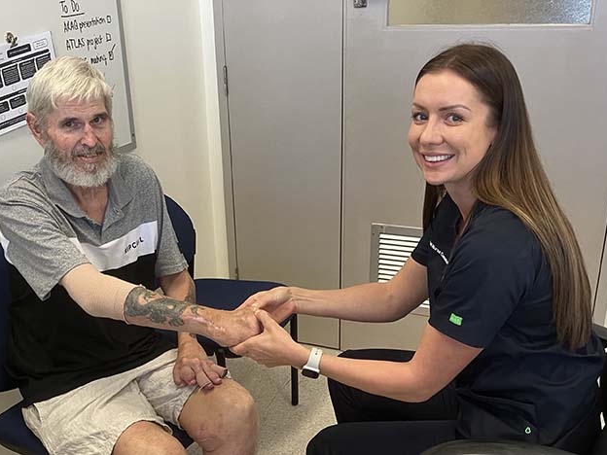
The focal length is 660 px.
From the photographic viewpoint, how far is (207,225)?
283cm

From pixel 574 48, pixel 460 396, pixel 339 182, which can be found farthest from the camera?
pixel 339 182

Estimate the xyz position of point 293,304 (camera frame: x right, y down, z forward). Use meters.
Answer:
(-0.03, 0.21, 1.77)

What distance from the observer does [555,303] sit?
1.26 metres

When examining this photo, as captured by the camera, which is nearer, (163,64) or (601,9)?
(601,9)

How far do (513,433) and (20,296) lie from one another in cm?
116

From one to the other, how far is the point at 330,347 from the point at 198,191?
2.87 feet

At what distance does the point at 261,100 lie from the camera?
2537mm

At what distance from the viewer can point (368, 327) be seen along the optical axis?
2734mm

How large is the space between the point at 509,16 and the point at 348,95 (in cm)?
60

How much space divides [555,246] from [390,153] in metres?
1.22

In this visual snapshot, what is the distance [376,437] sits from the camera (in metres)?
1.43

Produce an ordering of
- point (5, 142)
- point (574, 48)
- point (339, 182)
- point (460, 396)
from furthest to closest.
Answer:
point (339, 182) > point (574, 48) > point (5, 142) > point (460, 396)

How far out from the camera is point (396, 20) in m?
2.28

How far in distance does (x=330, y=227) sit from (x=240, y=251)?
1.44 ft

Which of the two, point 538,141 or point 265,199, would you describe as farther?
point 265,199

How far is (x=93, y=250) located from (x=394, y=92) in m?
1.23

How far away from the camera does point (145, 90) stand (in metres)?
2.35

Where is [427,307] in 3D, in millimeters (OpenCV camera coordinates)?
(497, 322, 2642)

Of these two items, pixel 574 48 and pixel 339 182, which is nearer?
pixel 574 48

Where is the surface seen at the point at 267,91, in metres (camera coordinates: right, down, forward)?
(-0.14, -0.52, 2.52)

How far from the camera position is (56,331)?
1.59 m

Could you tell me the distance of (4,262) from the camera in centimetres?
164
